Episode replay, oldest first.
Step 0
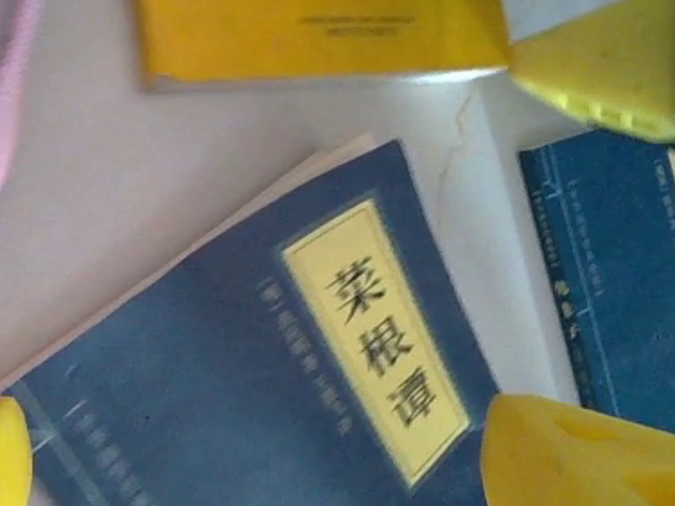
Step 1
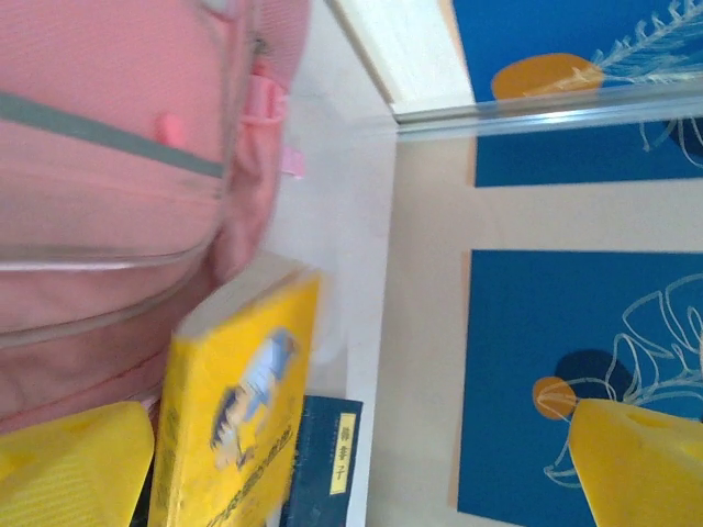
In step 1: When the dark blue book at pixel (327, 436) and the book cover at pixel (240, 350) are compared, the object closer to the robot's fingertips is the book cover.
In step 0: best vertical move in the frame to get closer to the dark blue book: down
